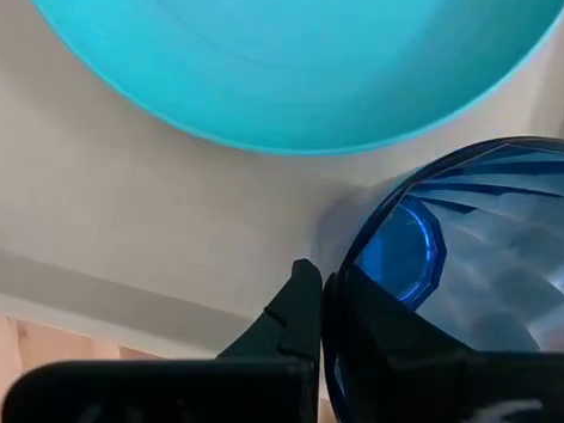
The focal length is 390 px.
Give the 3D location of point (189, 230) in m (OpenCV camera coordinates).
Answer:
(-0.043, 0.009, 0.182)

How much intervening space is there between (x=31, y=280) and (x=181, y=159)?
0.087 m

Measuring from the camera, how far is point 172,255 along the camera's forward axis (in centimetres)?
18.2

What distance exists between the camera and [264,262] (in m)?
0.187

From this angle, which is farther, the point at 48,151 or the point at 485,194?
the point at 48,151

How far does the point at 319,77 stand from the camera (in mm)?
173

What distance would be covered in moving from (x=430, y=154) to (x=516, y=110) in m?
0.048

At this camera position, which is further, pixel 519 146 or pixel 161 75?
pixel 161 75

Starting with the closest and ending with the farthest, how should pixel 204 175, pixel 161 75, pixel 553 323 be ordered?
pixel 553 323 → pixel 161 75 → pixel 204 175

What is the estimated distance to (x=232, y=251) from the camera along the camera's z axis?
0.606 feet

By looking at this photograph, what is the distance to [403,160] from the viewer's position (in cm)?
18.4

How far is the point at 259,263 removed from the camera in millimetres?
186

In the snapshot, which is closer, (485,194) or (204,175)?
(485,194)

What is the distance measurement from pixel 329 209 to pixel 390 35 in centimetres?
8.3

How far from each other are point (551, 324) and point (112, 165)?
0.586ft

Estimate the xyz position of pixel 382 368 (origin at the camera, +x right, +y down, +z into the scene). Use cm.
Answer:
(1.5, 2.4, 5.8)

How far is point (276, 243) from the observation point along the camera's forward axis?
0.186 meters

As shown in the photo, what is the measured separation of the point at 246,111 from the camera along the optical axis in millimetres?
164

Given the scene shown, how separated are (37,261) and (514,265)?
0.194m

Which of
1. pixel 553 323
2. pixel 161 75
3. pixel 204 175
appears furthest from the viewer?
pixel 204 175

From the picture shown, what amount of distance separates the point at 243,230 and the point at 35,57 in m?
0.118

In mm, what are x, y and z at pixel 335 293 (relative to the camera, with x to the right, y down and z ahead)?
(12, 18, 86)

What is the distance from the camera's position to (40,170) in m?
0.176
